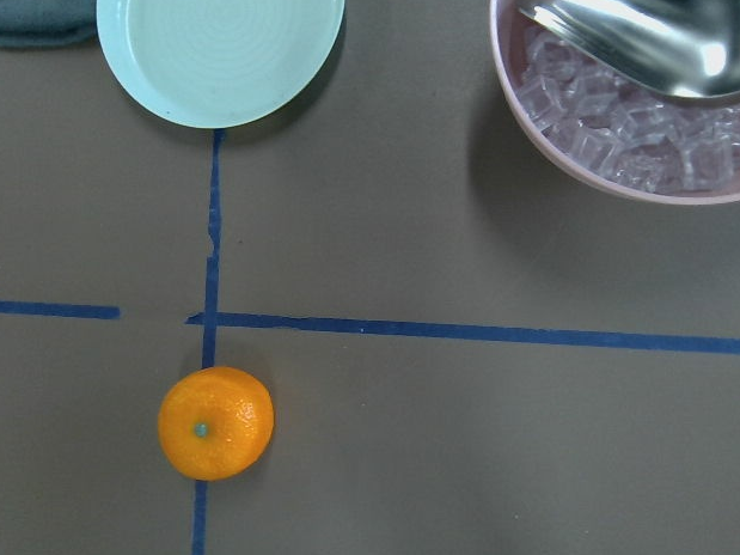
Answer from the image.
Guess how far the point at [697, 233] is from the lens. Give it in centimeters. 36.6
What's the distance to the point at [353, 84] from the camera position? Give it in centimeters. 40.1
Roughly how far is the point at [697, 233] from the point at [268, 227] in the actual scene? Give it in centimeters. 29.4
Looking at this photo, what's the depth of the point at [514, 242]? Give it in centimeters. 38.1
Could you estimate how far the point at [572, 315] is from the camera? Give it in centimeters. 37.5
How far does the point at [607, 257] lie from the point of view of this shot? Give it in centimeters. 37.3
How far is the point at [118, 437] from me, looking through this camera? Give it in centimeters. 41.7
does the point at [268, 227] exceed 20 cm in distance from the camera Yes.
